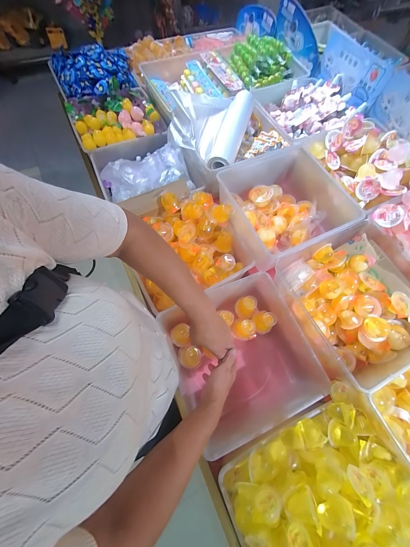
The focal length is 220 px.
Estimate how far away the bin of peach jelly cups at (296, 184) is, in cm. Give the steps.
Edges: (238, 239), (340, 184)
Actual size ≈ 33.6 cm
Size in pixels = √((340 - 238)² + (239 - 184)²) = 116 px
Depth = focal length × actual size / size in pixels = 220 × 33.6 / 116 = 63.7 cm
